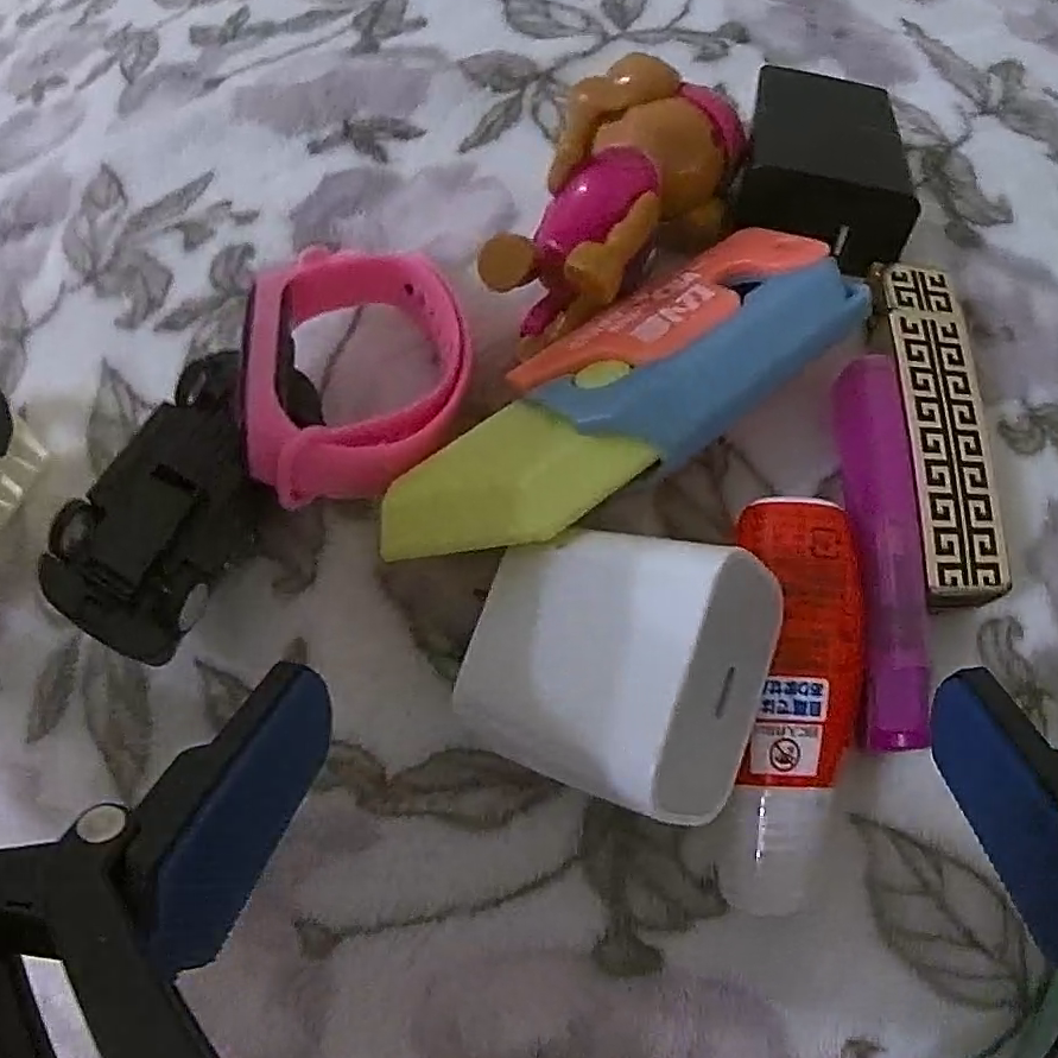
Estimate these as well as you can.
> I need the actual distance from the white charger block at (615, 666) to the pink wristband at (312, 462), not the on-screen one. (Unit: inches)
2.6 inches
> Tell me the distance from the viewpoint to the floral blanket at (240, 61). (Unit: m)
0.221 metres
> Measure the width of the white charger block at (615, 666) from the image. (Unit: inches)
1.9 inches
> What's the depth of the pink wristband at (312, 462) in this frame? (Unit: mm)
123 millimetres
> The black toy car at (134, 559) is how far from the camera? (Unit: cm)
11.1 centimetres
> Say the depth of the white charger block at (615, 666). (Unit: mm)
104 millimetres
